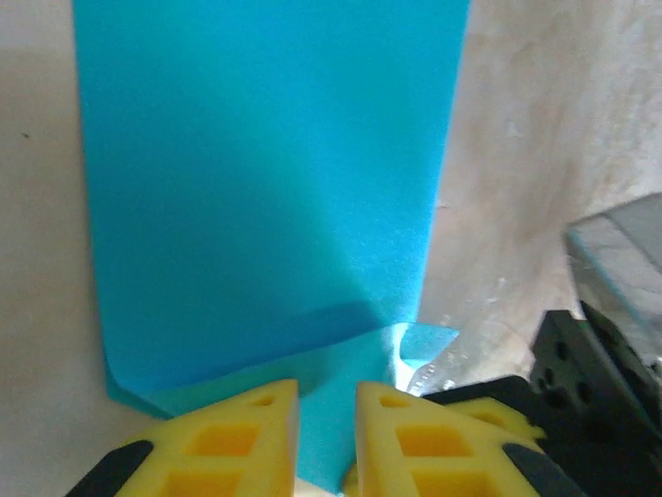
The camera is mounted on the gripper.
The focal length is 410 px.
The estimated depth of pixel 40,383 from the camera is 6.5 cm.
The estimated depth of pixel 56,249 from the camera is 6.1 cm.
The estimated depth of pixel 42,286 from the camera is 6.1 cm.
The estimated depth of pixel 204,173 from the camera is 7.4 cm.
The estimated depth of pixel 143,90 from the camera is 6.3 cm.
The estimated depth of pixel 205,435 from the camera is 7.1 cm.
